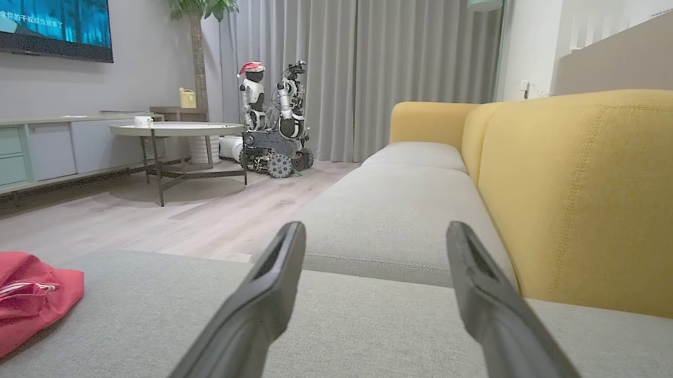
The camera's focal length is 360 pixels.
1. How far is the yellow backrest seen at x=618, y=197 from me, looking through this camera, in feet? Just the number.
1.7
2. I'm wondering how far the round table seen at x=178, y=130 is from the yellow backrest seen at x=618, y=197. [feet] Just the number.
7.3
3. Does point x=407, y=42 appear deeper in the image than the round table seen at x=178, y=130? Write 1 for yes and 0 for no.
1
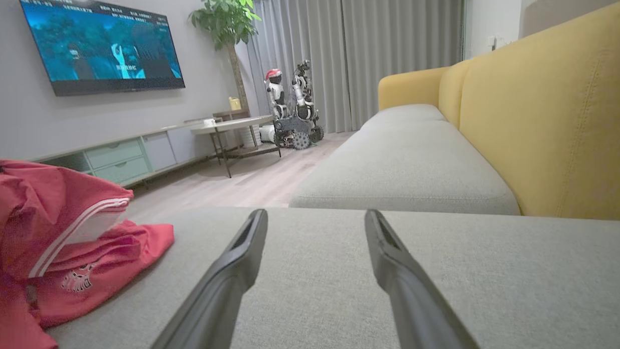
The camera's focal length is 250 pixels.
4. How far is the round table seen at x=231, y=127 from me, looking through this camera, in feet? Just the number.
7.2
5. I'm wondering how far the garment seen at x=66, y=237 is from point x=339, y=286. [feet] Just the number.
1.2
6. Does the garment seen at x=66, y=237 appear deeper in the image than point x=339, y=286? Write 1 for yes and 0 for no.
1
